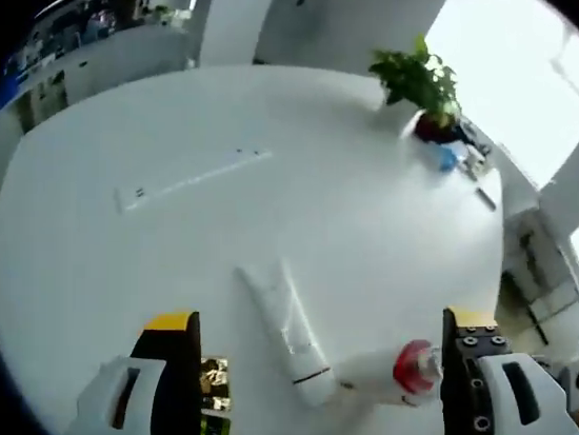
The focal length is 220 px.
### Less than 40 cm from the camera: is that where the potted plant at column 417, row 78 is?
No.

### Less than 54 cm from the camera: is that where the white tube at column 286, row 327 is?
Yes.

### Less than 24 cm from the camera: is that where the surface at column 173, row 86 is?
No.

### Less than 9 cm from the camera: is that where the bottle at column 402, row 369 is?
No.

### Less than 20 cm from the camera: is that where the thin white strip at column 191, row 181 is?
No.

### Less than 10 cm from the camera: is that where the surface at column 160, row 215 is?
No.

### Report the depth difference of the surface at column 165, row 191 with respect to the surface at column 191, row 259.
That's about 5.0 cm.

